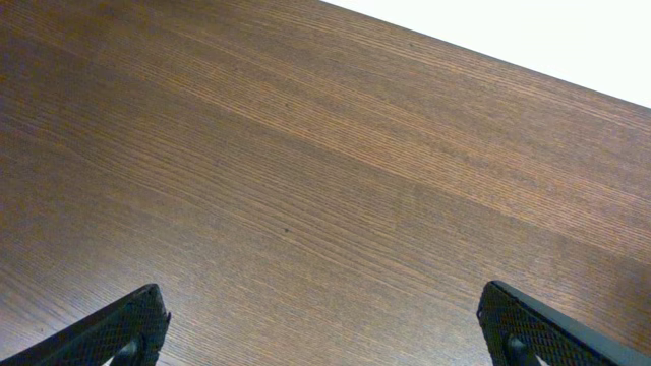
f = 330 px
point (190, 155) depth value (mm) ... 348
camera depth of point (131, 184) (mm) ... 348
spatial distance point (190, 155) to point (144, 204) (mm) ... 70
point (446, 336)/point (17, 43) closer to camera ... point (446, 336)
sensor-to-point (144, 204) distance (mm) ... 344
